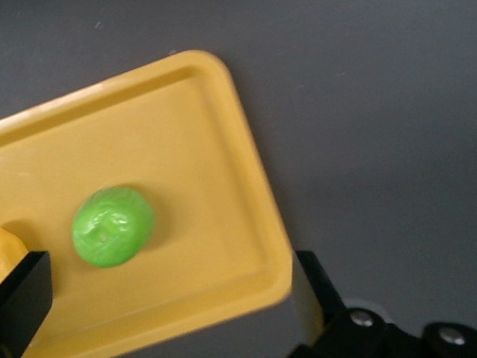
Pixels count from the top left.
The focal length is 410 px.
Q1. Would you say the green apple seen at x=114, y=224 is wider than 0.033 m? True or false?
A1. true

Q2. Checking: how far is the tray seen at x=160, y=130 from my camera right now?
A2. around 16.9 in

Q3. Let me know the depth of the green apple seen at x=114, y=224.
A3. around 14.7 in

